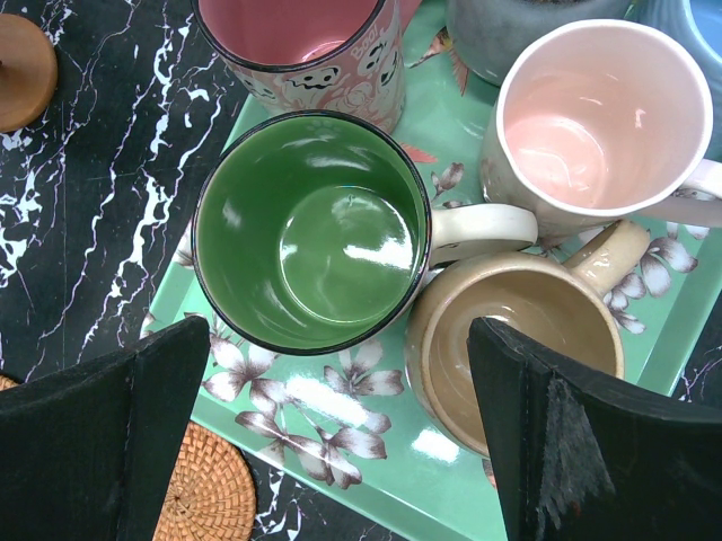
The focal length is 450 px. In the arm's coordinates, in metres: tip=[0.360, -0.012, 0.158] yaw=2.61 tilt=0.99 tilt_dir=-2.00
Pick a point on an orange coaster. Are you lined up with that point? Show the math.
Orange coaster: at (28, 68)
Going straight down, the gripper lands at: (374, 322)
Gap right in the picture: about -0.259 m
Gap up in the picture: about 0.189 m
Picture right, in the arm's axes = (cos(yaw), sin(yaw)) = (cos(2.61), sin(2.61)) = (-0.862, 0.507)
Picture up, in the arm's axes = (-sin(yaw), cos(yaw)) = (-0.507, -0.862)
Move = gap right * picture right + gap up * picture up = -0.259 * (-0.862, 0.507) + 0.189 * (-0.507, -0.862) = (0.127, -0.294) m
Target = tip + move = (0.360, -0.012) + (0.127, -0.294) = (0.487, -0.306) m
Distance to move = sqrt(0.127^2 + (-0.294)^2) = 0.320 m
Lined up (within 0.02 m)? 0.320 >= 0.02, so no
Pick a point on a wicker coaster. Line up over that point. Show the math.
Wicker coaster: at (209, 504)
Going straight down, the gripper lands at: (374, 322)
Gap right in the picture: about -0.113 m
Gap up in the picture: about -0.120 m
Picture right, in the arm's axes = (cos(yaw), sin(yaw)) = (cos(2.61), sin(2.61)) = (-0.862, 0.507)
Picture up, in the arm's axes = (-sin(yaw), cos(yaw)) = (-0.507, -0.862)
Move = gap right * picture right + gap up * picture up = -0.113 * (-0.862, 0.507) + (-0.120) * (-0.507, -0.862) = (0.158, 0.046) m
Target = tip + move = (0.360, -0.012) + (0.158, 0.046) = (0.518, 0.034) m
Distance to move = sqrt(0.158^2 + 0.046^2) = 0.165 m
Lined up before the move (within 0.02 m)? 0.165 >= 0.02, so no
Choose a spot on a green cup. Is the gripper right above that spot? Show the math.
Green cup: at (317, 242)
Going straight down, the gripper lands at: (374, 322)
Gap right in the picture: about -0.035 m
Gap up in the picture: about 0.050 m
Picture right, in the arm's axes = (cos(yaw), sin(yaw)) = (cos(2.61), sin(2.61)) = (-0.862, 0.507)
Picture up, in the arm's axes = (-sin(yaw), cos(yaw)) = (-0.507, -0.862)
Move = gap right * picture right + gap up * picture up = -0.035 * (-0.862, 0.507) + 0.050 * (-0.507, -0.862) = (0.005, -0.061) m
Target = tip + move = (0.360, -0.012) + (0.005, -0.061) = (0.365, -0.073) m
Distance to move = sqrt(0.005^2 + (-0.061)^2) = 0.061 m
Lined up (within 0.02 m)? 0.061 >= 0.02, so no
